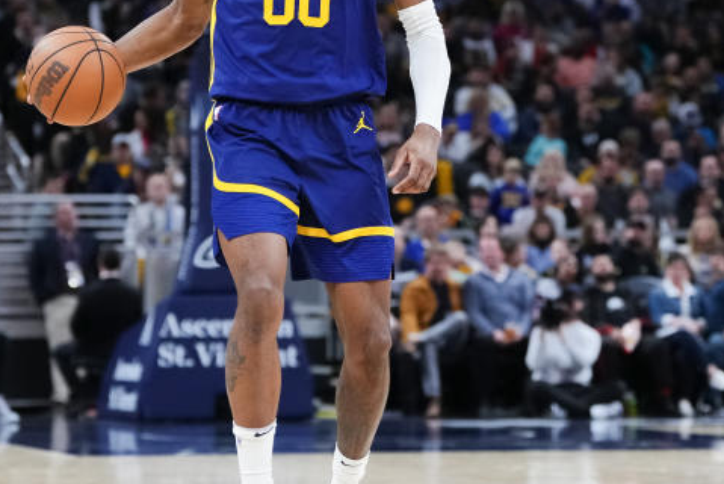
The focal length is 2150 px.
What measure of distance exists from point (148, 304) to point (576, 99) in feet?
21.3

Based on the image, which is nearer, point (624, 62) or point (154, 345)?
point (154, 345)

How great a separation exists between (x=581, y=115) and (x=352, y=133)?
1452 centimetres

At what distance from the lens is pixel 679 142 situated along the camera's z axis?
2016 centimetres

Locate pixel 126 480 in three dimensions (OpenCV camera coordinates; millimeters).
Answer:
(-1037, 1047, 9446)

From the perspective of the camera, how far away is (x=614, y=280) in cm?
1589

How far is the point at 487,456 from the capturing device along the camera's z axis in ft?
36.3

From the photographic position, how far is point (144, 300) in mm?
16056

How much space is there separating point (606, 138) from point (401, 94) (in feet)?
8.30

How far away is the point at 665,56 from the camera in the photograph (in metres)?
22.1

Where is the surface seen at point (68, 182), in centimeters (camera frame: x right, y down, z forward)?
(-250, -51, 1827)

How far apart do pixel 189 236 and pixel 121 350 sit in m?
1.05

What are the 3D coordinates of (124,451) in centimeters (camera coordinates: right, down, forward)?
(-125, 110, 1133)

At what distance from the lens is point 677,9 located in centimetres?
2351

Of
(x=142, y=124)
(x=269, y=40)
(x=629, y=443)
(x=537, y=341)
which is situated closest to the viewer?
(x=269, y=40)

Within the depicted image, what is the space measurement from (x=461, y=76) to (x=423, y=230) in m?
5.90

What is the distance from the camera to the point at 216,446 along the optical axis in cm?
1165

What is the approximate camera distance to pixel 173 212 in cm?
1670

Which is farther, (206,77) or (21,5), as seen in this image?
(21,5)

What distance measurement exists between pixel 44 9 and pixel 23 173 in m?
2.15

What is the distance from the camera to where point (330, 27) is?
5685mm

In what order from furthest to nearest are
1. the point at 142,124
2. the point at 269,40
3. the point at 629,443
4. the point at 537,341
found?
the point at 142,124 > the point at 537,341 > the point at 629,443 > the point at 269,40
